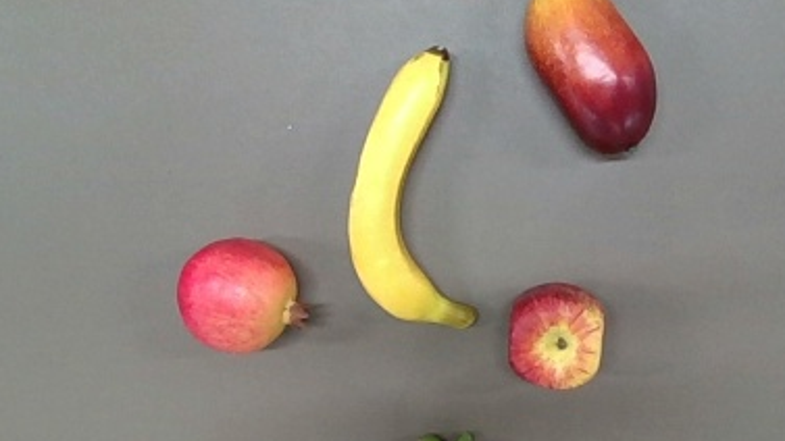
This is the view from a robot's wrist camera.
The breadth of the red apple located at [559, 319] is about 6 cm.
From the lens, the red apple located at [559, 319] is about 51 cm away.
